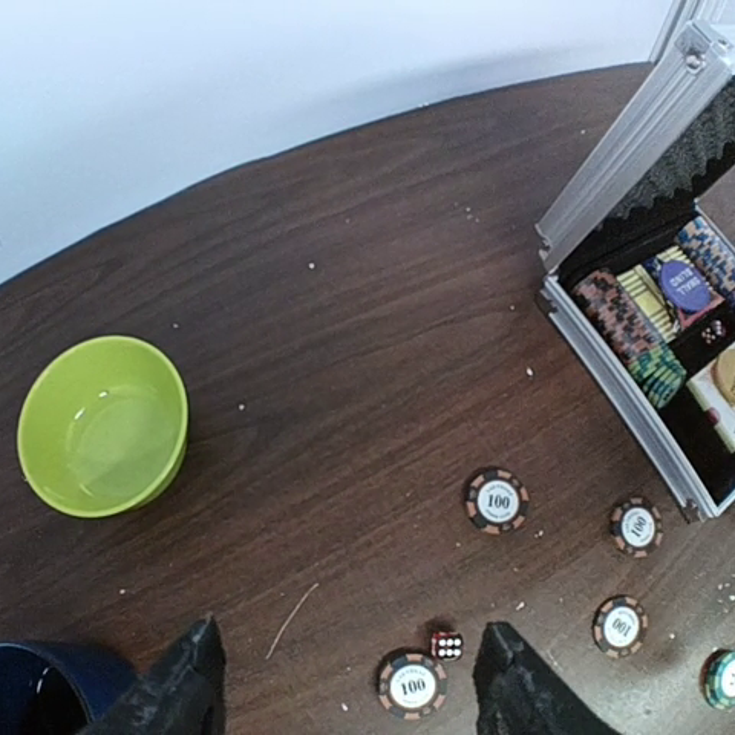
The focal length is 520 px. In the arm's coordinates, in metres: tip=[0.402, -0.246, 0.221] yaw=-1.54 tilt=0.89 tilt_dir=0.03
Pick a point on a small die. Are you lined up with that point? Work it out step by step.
Small die: pixel (444, 643)
Going straight down, the gripper lands at: (349, 634)
Offset right in the image ≈ 0.056 m
Offset up in the image ≈ -0.007 m
Image right, in the arm's axes = (cos(yaw), sin(yaw)) = (cos(-1.54), sin(-1.54)) = (0.031, -1.000)
Image up, in the arm's axes = (-sin(yaw), cos(yaw)) = (1.000, 0.031)
Move = offset right × image right + offset up × image up = 0.056 × (0.031, -1.000) + (-0.007) × (1.000, 0.031) = (-0.005, -0.056) m
New position = tip + move = (0.402, -0.246) + (-0.005, -0.056) = (0.397, -0.302) m
Length of the move = √((-0.005)² + (-0.056)²) = 0.056 m
Lined up (within 0.02 m)? 0.056 ≥ 0.02, so no
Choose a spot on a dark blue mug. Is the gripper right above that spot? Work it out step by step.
Dark blue mug: pixel (19, 688)
Going straight down, the gripper lands at: (349, 634)
Offset right in the image ≈ -0.193 m
Offset up in the image ≈ -0.054 m
Image right, in the arm's axes = (cos(yaw), sin(yaw)) = (cos(-1.54), sin(-1.54)) = (0.031, -1.000)
Image up, in the arm's axes = (-sin(yaw), cos(yaw)) = (1.000, 0.031)
Move = offset right × image right + offset up × image up = -0.193 × (0.031, -1.000) + (-0.054) × (1.000, 0.031) = (-0.060, 0.191) m
New position = tip + move = (0.402, -0.246) + (-0.060, 0.191) = (0.342, -0.055) m
Length of the move = √((-0.060)² + 0.191²) = 0.200 m
Lined up (within 0.02 m)? 0.200 ≥ 0.02, so no
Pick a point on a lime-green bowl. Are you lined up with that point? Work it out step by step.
Lime-green bowl: pixel (104, 414)
Going straight down, the gripper lands at: (349, 634)
Offset right in the image ≈ -0.164 m
Offset up in the image ≈ 0.131 m
Image right, in the arm's axes = (cos(yaw), sin(yaw)) = (cos(-1.54), sin(-1.54)) = (0.031, -1.000)
Image up, in the arm's axes = (-sin(yaw), cos(yaw)) = (1.000, 0.031)
Move = offset right × image right + offset up × image up = -0.164 × (0.031, -1.000) + 0.131 × (1.000, 0.031) = (0.126, 0.168) m
New position = tip + move = (0.402, -0.246) + (0.126, 0.168) = (0.528, -0.078) m
Length of the move = √(0.126² + 0.168²) = 0.210 m
Lined up (within 0.02 m)? 0.210 ≥ 0.02, so no
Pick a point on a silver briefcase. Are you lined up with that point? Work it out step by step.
Silver briefcase: pixel (709, 374)
Going straight down, the gripper lands at: (349, 634)
Offset right in the image ≈ 0.269 m
Offset up in the image ≈ 0.158 m
Image right, in the arm's axes = (cos(yaw), sin(yaw)) = (cos(-1.54), sin(-1.54)) = (0.031, -1.000)
Image up, in the arm's axes = (-sin(yaw), cos(yaw)) = (1.000, 0.031)
Move = offset right × image right + offset up × image up = 0.269 × (0.031, -1.000) + 0.158 × (1.000, 0.031) = (0.166, -0.264) m
New position = tip + move = (0.402, -0.246) + (0.166, -0.264) = (0.568, -0.510) m
Length of the move = √(0.166² + (-0.264)²) = 0.312 m
Lined up (within 0.02 m)? 0.312 ≥ 0.02, so no
